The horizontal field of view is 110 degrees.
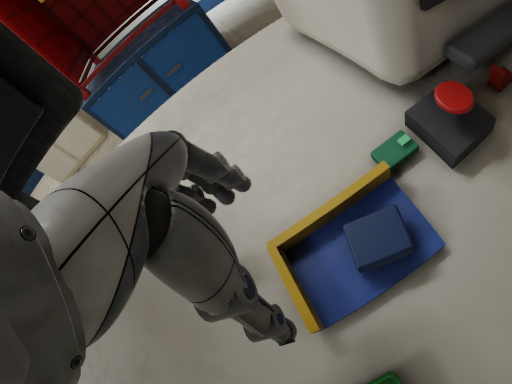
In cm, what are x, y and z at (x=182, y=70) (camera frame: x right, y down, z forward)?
(-55.0, -90.9, 180.2)

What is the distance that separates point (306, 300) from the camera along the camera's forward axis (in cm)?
28.4

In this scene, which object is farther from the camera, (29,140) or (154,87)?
(154,87)

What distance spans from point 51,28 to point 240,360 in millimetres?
2777

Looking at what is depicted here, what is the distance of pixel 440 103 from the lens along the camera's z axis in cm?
26.2

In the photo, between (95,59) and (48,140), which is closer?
(48,140)

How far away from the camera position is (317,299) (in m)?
0.29

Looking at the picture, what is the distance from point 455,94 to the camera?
0.833ft

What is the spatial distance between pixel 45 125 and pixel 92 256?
1.520 feet

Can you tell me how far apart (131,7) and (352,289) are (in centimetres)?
285.1

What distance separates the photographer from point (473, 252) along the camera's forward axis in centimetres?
23.5

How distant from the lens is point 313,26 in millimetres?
434

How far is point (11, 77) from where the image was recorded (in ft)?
0.87

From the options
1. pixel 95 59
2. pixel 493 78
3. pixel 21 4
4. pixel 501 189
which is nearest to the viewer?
pixel 501 189

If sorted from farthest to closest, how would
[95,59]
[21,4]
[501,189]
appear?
[95,59]
[21,4]
[501,189]

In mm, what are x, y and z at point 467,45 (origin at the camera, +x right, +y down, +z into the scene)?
(318, -220, 268)

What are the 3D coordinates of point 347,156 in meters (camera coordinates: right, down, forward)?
(0.134, -0.052, 0.372)

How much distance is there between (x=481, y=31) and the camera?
10.33 inches

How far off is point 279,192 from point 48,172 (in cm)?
353.4

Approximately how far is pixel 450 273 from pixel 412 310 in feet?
0.20

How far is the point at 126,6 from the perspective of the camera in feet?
6.30

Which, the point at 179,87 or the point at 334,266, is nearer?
the point at 334,266

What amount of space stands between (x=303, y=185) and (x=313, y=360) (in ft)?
0.79
